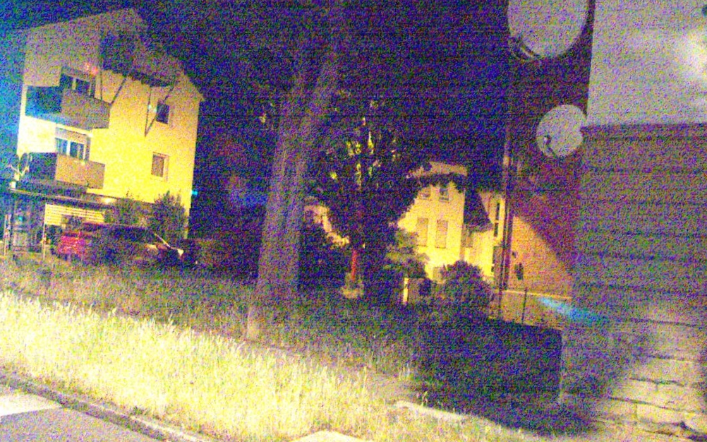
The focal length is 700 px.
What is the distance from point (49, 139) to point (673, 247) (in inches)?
1127

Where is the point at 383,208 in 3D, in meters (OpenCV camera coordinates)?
(0.94, -0.36, 22.03)

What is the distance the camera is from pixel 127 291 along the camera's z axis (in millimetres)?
11545

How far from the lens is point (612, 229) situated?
23.9ft

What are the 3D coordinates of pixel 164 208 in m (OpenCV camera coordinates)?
(-8.82, -0.54, 32.25)

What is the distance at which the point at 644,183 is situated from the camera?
717cm

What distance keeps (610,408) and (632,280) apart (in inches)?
49.6

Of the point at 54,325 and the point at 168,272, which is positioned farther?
the point at 168,272

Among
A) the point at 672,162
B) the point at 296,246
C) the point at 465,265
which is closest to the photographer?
the point at 672,162

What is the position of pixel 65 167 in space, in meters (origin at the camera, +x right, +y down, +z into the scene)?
(-12.24, -2.17, 29.27)

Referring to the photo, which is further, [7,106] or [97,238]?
[7,106]

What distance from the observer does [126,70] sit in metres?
32.6

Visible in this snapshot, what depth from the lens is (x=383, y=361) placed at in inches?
362

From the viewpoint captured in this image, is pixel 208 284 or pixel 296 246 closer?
pixel 296 246

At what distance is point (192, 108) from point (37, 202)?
10.4m

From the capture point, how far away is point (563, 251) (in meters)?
20.3

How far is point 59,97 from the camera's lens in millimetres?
29064

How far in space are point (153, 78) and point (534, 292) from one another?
69.3 ft

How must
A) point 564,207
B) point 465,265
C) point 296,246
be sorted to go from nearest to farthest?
point 296,246 → point 564,207 → point 465,265

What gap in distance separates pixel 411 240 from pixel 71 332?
107 ft

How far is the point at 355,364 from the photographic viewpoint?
8.78 m

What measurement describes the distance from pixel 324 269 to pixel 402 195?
3301 millimetres

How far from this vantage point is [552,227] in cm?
2089
